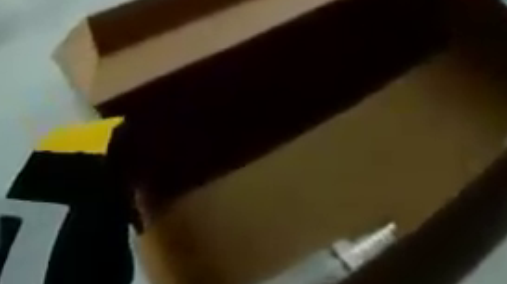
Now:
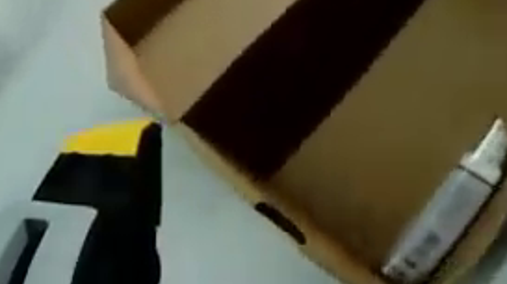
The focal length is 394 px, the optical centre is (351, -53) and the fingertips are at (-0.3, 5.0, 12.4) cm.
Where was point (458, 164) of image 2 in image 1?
[331, 247]
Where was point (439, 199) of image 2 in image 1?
[297, 273]
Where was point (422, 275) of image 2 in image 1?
out of view
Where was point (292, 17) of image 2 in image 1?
[220, 62]
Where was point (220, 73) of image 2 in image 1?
[138, 84]
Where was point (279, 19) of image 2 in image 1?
[206, 58]
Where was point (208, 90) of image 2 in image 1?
[123, 94]
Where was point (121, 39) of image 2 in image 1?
[92, 41]
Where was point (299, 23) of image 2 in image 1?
[230, 72]
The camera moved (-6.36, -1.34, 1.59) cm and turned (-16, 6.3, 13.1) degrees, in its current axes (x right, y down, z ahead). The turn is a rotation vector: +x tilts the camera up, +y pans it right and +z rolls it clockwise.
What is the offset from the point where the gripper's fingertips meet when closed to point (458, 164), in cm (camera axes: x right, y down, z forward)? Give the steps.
Same point in image 1: (331, 247)
Lens distortion: large, but it has little effect on this depth
Corrected for the turn = (331, 247) rotated by (16, -6.3, -13.1) degrees = (341, 104)
Disparity in x = 341 − 458 = -117 px
Pixels from centre = 341 − 351 = -10 px
Depth = (focal length × move right − pixels from centre × move ahead) / disparity = (394 × (-6.36) − (-10) × 1.59) / (-117) = (-2505.84 − (-15.9)) / (-117) = -2489.94 / (-117) = 21.3 cm
Right of the camera ≈ 6.7 cm
Down from the camera ≈ 13.5 cm
Offset = (right, down, depth) − fingertips = (6.7, 13.5, 21.3) − (-0.3, 5.0, 12.4) = (7.0, 8.5, 8.9) cm
Between the fingers? no
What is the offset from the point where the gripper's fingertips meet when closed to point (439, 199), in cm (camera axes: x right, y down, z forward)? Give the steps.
Same point in image 1: (297, 273)
Lens distortion: too large to triangulate
Depth by eye ≈ 18.6 cm
Right of the camera ≈ 5.0 cm
Down from the camera ≈ 14.3 cm
Offset = (right, down, depth) − fingertips = (5.0, 14.3, 18.6) − (-0.3, 5.0, 12.4) = (5.3, 9.3, 6.2) cm
Between the fingers? no
